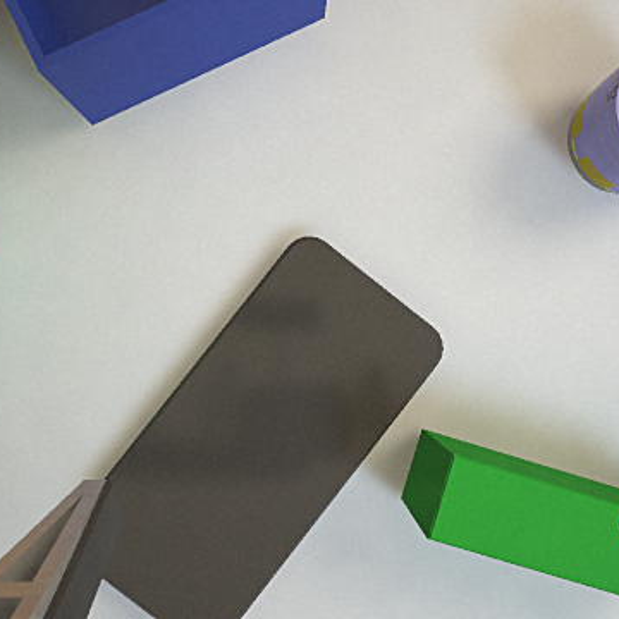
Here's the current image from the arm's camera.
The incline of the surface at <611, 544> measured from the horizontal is 0 deg.
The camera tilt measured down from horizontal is 87 deg.
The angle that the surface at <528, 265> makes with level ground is 0 deg.
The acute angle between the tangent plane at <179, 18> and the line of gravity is 1 deg.
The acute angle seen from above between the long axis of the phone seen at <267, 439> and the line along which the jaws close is 52 deg.
